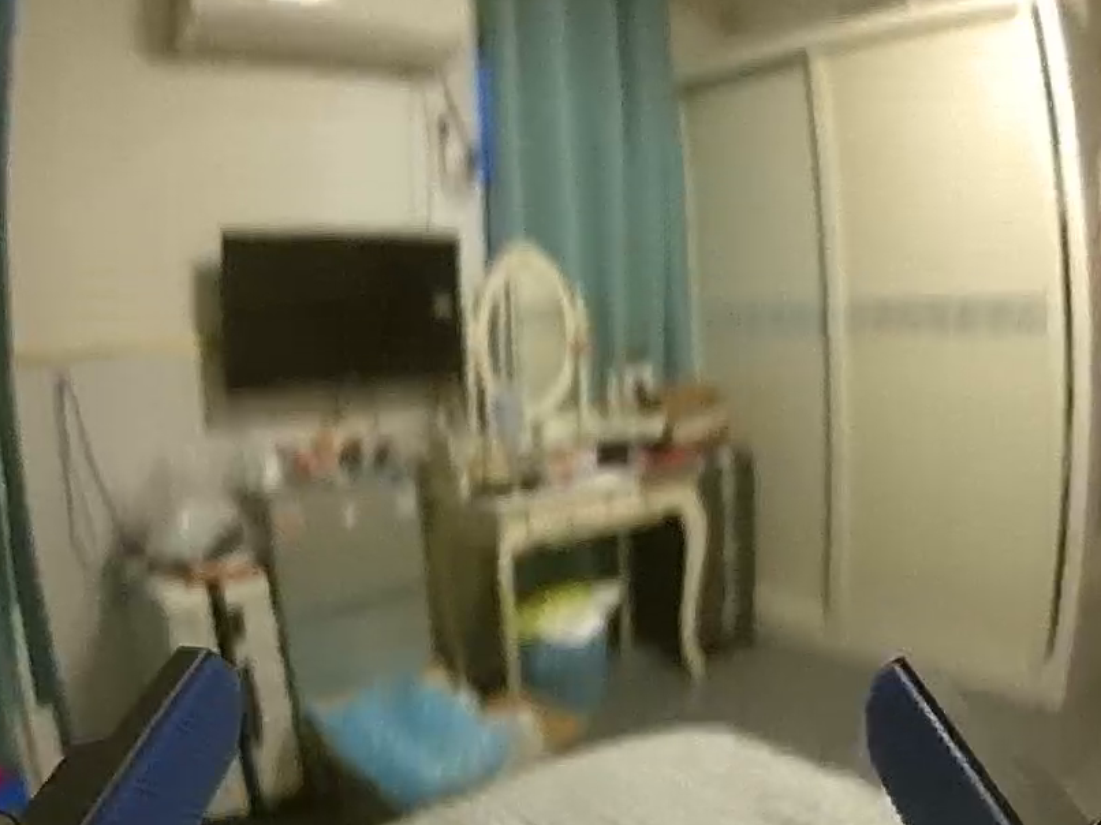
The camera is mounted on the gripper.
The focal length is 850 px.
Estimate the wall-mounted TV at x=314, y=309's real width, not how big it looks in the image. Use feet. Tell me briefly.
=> About 1.3 ft across.
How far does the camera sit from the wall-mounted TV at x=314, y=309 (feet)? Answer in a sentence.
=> I'd estimate 7.1 ft.
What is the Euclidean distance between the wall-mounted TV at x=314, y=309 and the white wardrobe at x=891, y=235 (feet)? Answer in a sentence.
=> They're about 5.5 ft apart.
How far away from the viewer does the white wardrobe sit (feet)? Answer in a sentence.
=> The camera is 7.6 ft from the white wardrobe.
